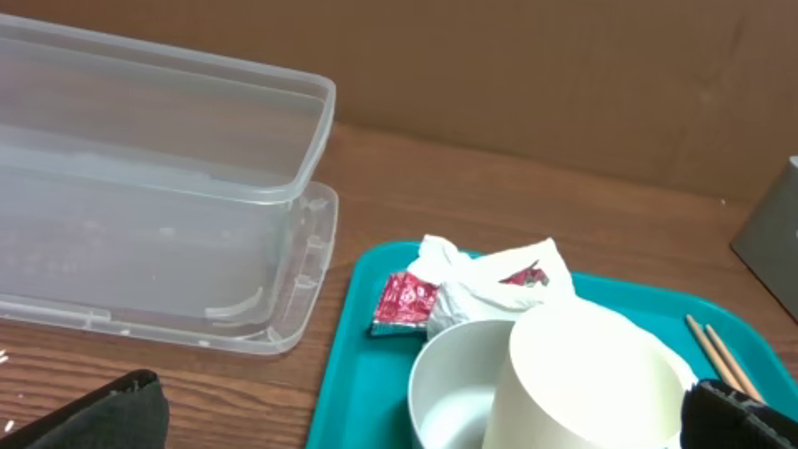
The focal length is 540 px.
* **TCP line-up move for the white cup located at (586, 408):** 6.0 centimetres to the right; 8.3 centimetres down.
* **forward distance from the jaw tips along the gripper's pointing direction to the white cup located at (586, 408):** 7.7 centimetres.
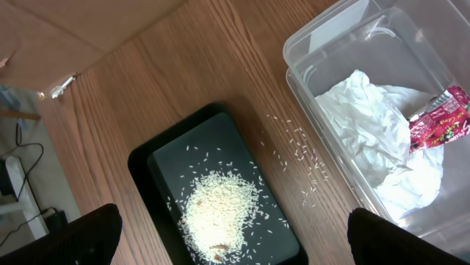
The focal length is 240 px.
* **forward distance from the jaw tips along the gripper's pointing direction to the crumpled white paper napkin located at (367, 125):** 19.6 centimetres.
